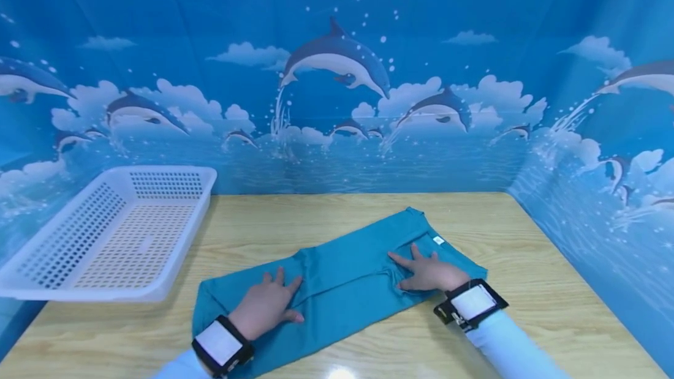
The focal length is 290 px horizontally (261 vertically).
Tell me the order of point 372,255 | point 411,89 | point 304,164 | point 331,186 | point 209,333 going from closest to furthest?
point 209,333 < point 411,89 < point 372,255 < point 304,164 < point 331,186

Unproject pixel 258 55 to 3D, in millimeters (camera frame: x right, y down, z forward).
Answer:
(-128, -244, 460)

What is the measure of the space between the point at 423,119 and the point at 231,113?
37.9 cm

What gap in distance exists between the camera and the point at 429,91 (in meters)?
0.541

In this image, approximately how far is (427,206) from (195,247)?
1.812ft

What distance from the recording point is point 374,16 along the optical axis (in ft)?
1.410

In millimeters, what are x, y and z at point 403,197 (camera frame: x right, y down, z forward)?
(171, 24, 768)

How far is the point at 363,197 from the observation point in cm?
75.9

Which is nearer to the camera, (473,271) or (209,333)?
(209,333)

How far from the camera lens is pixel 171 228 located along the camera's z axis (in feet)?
2.096

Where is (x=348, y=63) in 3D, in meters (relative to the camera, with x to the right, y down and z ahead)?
(0.020, -0.236, 0.482)

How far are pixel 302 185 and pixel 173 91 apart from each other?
0.358m

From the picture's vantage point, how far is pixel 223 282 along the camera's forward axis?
53.9 cm

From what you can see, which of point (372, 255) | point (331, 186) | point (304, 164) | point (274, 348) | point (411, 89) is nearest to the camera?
point (274, 348)

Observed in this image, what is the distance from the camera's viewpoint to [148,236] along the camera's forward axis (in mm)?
619

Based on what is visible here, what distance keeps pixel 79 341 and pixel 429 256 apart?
0.624 meters

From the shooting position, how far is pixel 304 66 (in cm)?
48.2

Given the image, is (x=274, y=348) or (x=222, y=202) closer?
(x=274, y=348)

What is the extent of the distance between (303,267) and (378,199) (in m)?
0.288

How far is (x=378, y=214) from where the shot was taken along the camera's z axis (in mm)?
705

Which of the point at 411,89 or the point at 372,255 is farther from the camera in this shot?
the point at 372,255

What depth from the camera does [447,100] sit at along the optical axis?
0.564 m

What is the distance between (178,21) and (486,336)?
26.10 inches
